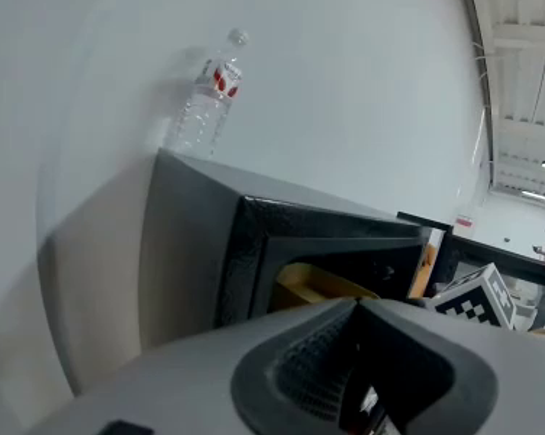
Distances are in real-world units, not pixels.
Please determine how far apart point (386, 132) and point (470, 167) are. ~228.3 cm
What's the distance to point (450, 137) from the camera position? ~117.6 cm
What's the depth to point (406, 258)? ~33.9 cm
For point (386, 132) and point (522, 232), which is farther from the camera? Point (522, 232)
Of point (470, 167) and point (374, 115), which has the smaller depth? Point (374, 115)
